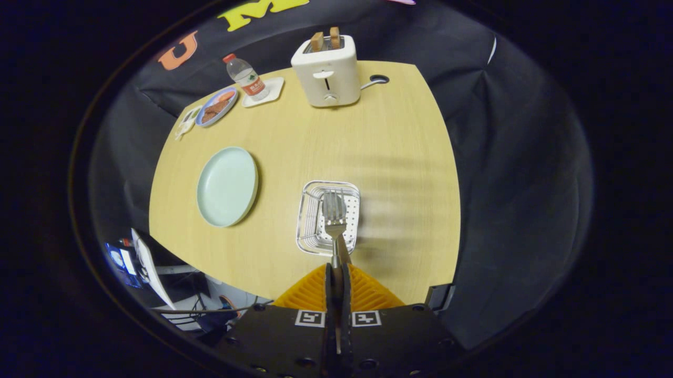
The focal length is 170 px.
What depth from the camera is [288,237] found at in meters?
0.302

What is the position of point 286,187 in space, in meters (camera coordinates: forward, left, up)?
(0.330, 0.110, 0.014)

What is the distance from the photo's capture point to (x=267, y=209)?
320mm

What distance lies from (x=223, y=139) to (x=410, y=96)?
21.78 inches

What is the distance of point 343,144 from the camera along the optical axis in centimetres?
34.4

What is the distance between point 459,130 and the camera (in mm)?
516

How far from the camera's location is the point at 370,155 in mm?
331

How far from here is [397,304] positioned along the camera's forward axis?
0.239 ft

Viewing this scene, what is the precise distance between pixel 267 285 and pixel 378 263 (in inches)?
9.26

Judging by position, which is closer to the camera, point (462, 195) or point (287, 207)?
point (287, 207)

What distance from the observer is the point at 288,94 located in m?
0.402

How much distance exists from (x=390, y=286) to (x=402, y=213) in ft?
0.528

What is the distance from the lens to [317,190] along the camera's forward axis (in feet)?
1.021

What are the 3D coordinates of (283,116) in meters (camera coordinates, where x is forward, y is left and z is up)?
(0.381, 0.152, 0.231)

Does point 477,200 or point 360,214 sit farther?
point 477,200

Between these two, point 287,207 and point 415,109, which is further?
point 415,109

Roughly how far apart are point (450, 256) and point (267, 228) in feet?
1.228

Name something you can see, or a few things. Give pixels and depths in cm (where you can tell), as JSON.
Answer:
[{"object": "wooden table", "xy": [399, 157], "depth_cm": 32.4}, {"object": "fork", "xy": [334, 218]}, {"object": "wire cutlery holder", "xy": [311, 210]}]
